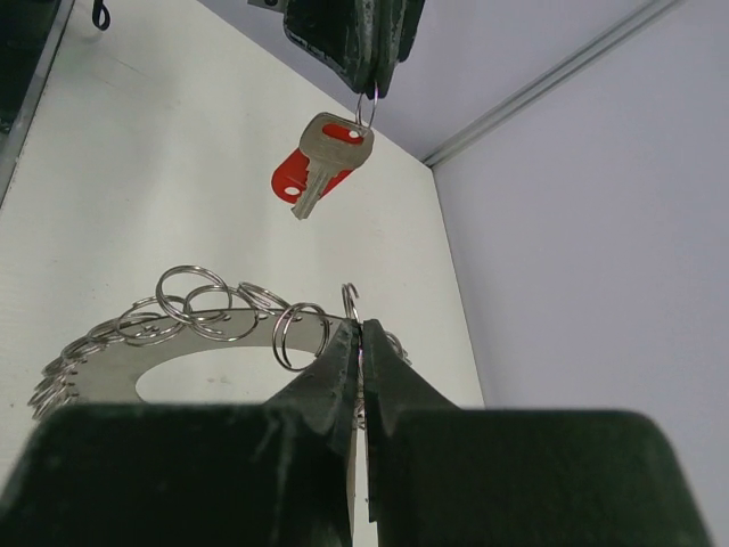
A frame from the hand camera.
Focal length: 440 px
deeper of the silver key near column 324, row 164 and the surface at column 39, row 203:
The surface at column 39, row 203.
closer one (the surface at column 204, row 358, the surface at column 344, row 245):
The surface at column 204, row 358.
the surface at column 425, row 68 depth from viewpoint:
84.7cm.
